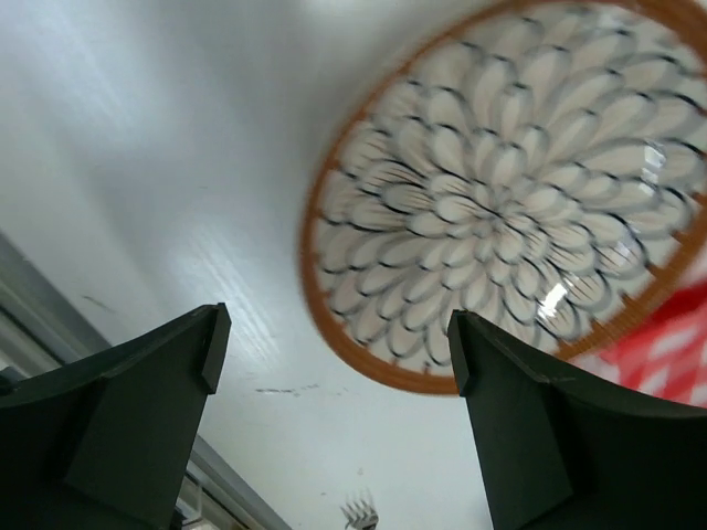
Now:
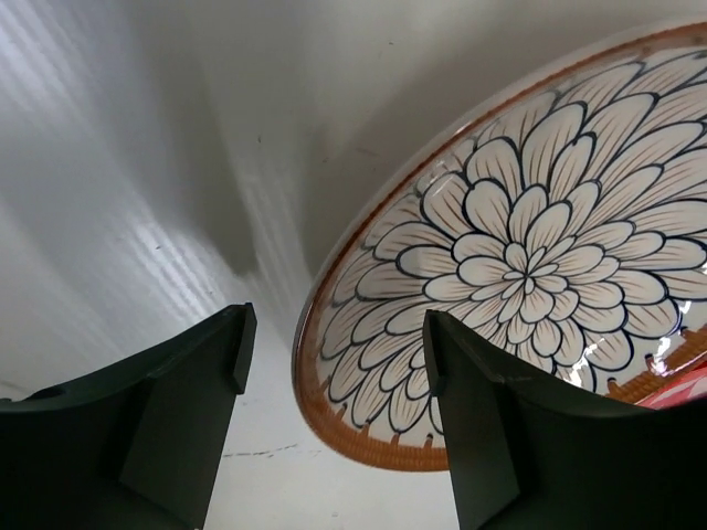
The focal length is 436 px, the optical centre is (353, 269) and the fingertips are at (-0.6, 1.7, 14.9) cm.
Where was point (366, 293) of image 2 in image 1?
[359, 222]
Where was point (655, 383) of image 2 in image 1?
[635, 321]
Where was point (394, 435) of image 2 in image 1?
[394, 358]
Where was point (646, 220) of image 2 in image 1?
[594, 162]
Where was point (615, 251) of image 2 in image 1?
[573, 193]
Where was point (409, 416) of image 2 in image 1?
[407, 344]
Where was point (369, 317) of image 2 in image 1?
[364, 246]
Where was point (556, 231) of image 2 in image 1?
[515, 173]
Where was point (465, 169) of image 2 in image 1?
[417, 112]
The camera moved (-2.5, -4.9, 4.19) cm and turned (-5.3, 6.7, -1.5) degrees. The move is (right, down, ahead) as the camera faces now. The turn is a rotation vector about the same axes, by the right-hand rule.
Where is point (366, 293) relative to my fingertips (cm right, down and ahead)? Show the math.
In image 1: (359, 222)
Lens distortion: small
With the camera's turn undone = (359, 222) rotated by (5.3, -6.7, 1.5) degrees = (309, 180)
Parallax in y = 180 − 293 = -113 px
Pixels from centre = 180 − 269 = -89 px
Depth = (focal length × move down − pixels from centre × move ahead) / parallax = (436 × (-4.9) − (-89) × 4.19) / (-113) = (-2136.4 − (-372.91)) / (-113) = -1763.49 / (-113) = 15.6 cm
Right of the camera = (x − centre x) × depth / focal length = (366 − 353) × 15.6 / 436 = 0.5 cm
Down from the camera = (y − centre y) × depth / focal length = (293 − 269) × 15.6 / 436 = 0.9 cm
Offset = (right, down, depth) − fingertips = (0.5, 0.9, 15.6) − (-0.6, 1.7, 14.9) = (1.1, -0.8, 0.7) cm
Between the fingers? maybe
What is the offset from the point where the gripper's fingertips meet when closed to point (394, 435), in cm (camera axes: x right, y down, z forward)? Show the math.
In image 1: (394, 358)
Lens distortion: small
With the camera's turn undone = (394, 358) rotated by (5.3, -6.7, 1.5) degrees = (341, 317)
Parallax in y = 317 − 435 = -118 px
Pixels from centre = 317 − 269 = 48 px
Depth = (focal length × move down − pixels from centre × move ahead) / parallax = (436 × (-4.9) − 48 × 4.19) / (-118) = (-2136.4 − 201.12) / (-118) = -2337.52 / (-118) = 19.8 cm
Right of the camera = (x − centre x) × depth / focal length = (394 − 353) × 19.8 / 436 = 1.9 cm
Down from the camera = (y − centre y) × depth / focal length = (435 − 269) × 19.8 / 436 = 7.5 cm
Offset = (right, down, depth) − fingertips = (1.9, 7.5, 19.8) − (-0.6, 1.7, 14.9) = (2.5, 5.8, 4.9) cm
Between the fingers? no
